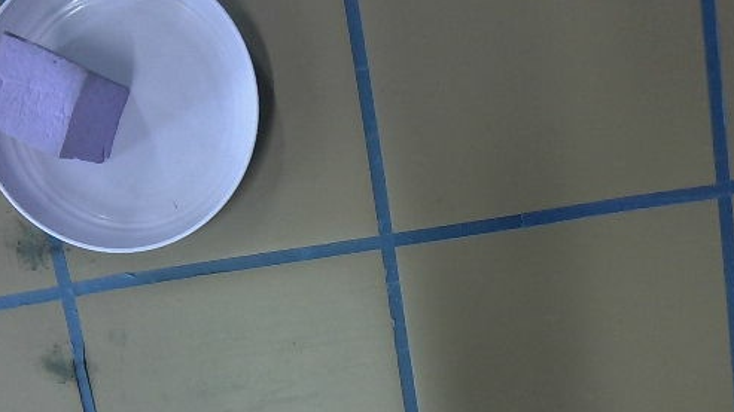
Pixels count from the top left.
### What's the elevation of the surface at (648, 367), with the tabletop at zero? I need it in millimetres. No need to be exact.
approximately 0 mm

